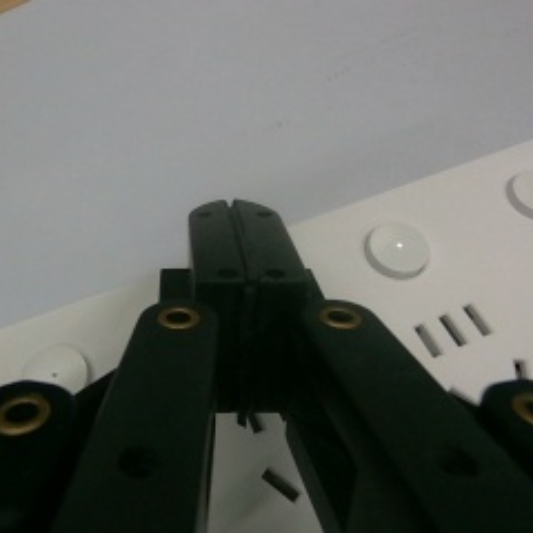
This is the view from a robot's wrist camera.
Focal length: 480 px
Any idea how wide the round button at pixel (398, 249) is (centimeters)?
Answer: Close to 1.6 centimeters.
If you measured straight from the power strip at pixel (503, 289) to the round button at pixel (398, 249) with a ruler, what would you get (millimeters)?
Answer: Around 25 millimeters.
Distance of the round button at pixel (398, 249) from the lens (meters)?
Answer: 0.116 meters, roughly.
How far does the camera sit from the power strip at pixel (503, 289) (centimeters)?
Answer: Maybe 11.2 centimeters.
